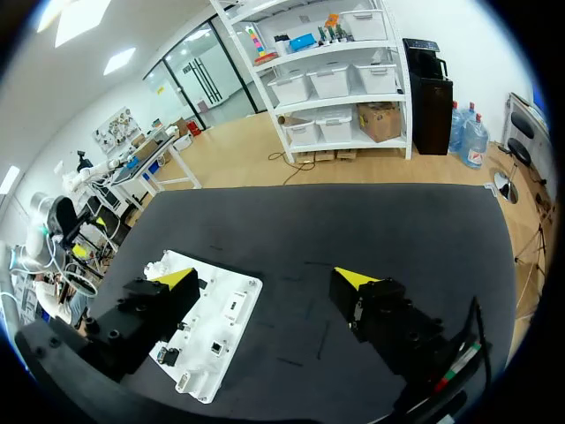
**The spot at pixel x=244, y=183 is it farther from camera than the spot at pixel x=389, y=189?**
Yep

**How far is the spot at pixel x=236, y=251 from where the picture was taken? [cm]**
35.8 centimeters

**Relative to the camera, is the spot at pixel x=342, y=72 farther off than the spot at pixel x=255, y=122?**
Nope

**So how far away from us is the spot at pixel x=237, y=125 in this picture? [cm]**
304.8 centimeters

